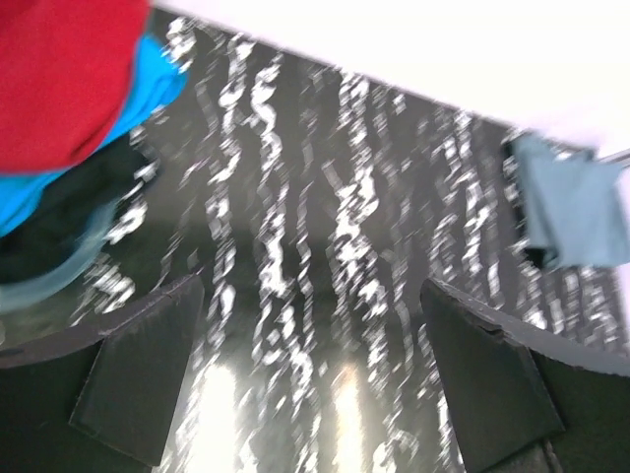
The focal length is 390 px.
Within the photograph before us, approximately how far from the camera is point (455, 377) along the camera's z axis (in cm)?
11.7

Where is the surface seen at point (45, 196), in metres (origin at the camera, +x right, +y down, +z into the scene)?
(-0.195, -0.031, 0.274)

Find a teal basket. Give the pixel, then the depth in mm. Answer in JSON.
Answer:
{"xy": [59, 281], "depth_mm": 279}

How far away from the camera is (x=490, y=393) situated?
0.093 metres

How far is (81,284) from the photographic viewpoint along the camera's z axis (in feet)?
1.148

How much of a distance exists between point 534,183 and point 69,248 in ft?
2.226

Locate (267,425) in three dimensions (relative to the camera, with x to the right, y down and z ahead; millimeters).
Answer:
(-51, 190, 393)

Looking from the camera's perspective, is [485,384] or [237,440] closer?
[485,384]

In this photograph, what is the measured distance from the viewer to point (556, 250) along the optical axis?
2.041ft

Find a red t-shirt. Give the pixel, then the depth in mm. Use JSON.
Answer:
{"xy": [59, 79], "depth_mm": 269}

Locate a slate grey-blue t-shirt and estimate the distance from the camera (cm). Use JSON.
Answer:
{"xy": [571, 212], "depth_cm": 67.5}

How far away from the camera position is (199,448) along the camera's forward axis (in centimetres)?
36.1

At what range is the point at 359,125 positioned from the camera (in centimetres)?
54.1

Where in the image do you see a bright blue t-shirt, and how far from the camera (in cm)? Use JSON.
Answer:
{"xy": [148, 84], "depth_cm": 29.9}

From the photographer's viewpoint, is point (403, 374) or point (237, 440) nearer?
point (237, 440)

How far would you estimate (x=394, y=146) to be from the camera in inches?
22.11

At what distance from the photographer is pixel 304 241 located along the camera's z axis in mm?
461

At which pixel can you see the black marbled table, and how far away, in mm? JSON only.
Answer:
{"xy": [325, 197], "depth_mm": 488}

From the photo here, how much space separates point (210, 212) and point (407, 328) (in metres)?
0.285

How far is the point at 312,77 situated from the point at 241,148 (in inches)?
6.23

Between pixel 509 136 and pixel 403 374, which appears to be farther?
pixel 509 136

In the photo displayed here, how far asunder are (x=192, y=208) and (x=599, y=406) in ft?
1.310
